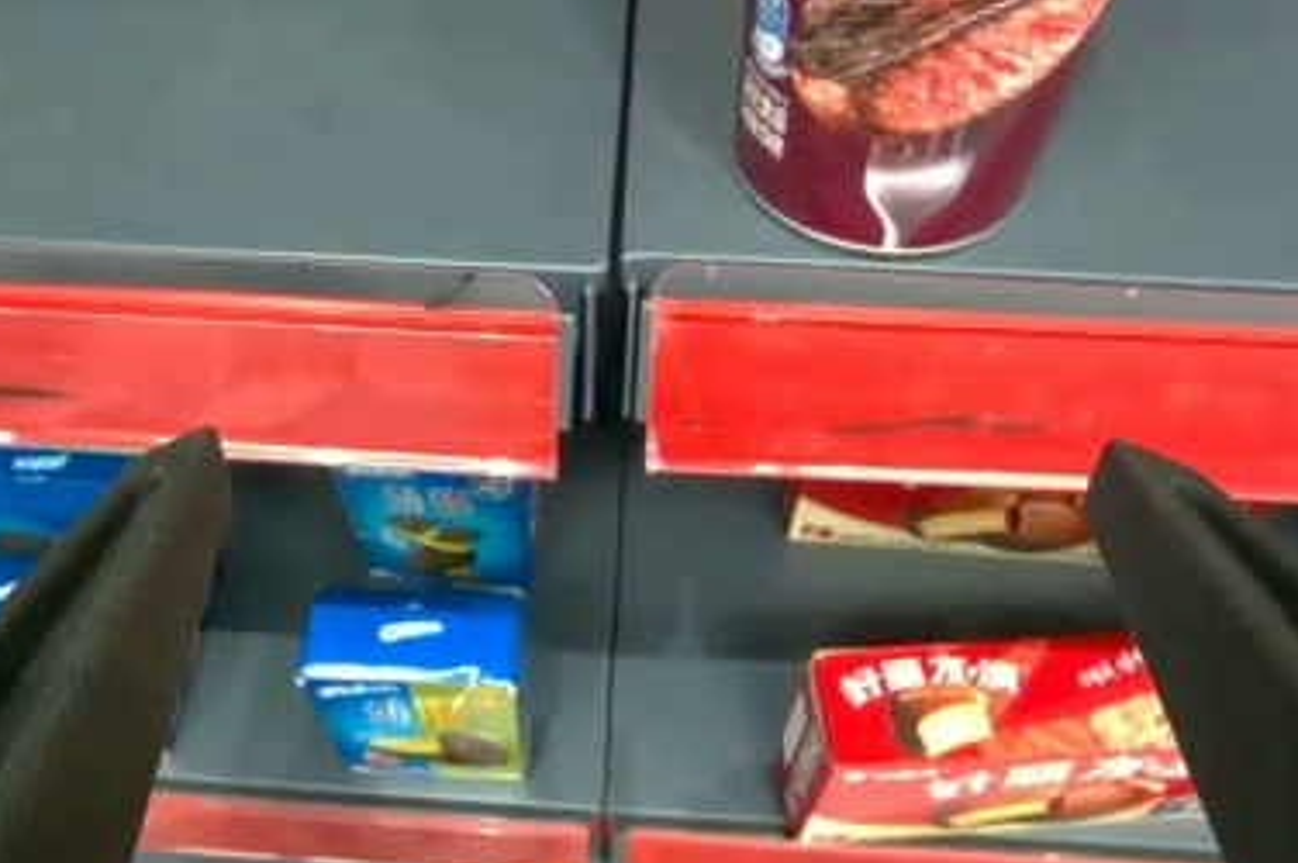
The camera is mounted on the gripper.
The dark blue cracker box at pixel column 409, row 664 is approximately 93 mm in width.
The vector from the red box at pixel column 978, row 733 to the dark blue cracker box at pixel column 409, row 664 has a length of 241 mm.
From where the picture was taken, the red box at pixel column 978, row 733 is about 476 mm away.
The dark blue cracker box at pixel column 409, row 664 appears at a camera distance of 472 mm.
